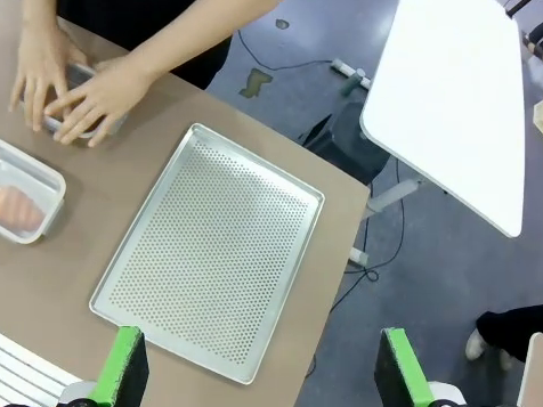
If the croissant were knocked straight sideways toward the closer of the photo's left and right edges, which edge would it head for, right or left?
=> left
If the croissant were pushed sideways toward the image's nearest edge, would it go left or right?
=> left
